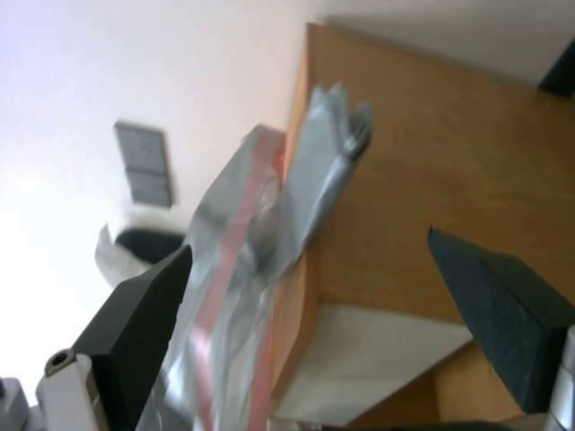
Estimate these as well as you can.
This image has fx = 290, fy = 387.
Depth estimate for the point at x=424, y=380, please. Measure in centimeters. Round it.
59 cm
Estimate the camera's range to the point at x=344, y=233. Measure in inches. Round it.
10 in
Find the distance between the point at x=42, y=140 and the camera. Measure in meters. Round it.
0.58 m
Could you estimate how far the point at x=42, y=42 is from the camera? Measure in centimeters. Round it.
46 cm
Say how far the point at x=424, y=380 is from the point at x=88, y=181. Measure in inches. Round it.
32 in
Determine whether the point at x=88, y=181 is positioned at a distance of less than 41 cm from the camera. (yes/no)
no
